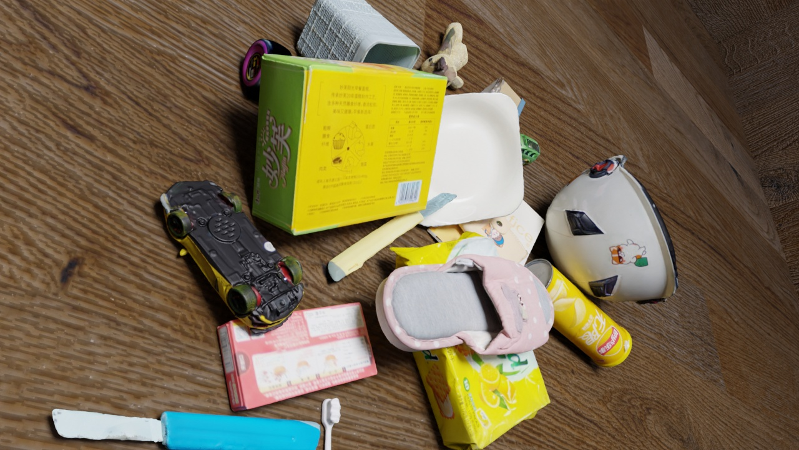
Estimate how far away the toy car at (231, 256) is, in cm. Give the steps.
Edges: (170, 187), (290, 315)
Actual size: about 15.5 cm
Apparent size = sqrt((290 - 170)^2 + (315 - 187)^2) = 175 px
Focal length: about 570 px
Distance from the camera = focal length * actual size / apparent size = 570 * 15.5 / 175 = 50.5 cm
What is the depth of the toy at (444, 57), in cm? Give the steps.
Edges: (460, 23), (429, 72)
Actual size: about 9.0 cm
Apparent size = sqrt((460 - 429)^2 + (72 - 23)^2) = 58 px
Distance from the camera = focal length * actual size / apparent size = 570 * 9.0 / 58 = 88.4 cm
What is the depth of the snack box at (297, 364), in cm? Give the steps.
Edges: (223, 368), (369, 340)
Actual size: about 13.9 cm
Apparent size = sqrt((369 - 223)^2 + (368 - 340)^2) = 149 px
Distance from the camera = focal length * actual size / apparent size = 570 * 13.9 / 149 = 53.2 cm
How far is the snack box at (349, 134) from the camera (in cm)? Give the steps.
Edges: (256, 143), (436, 143)
Actual size: about 18.8 cm
Apparent size = 436 - 256 = 180 px
Distance from the camera = focal length * actual size / apparent size = 570 * 18.8 / 180 = 59.5 cm
